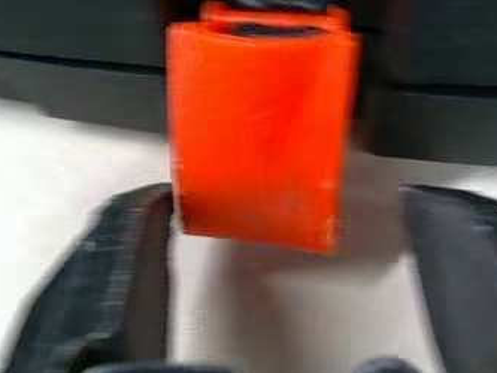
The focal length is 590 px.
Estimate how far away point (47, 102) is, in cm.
13.5
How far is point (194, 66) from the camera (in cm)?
9.3
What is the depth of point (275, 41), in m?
0.088
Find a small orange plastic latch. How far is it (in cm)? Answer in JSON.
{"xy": [263, 82], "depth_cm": 9.1}
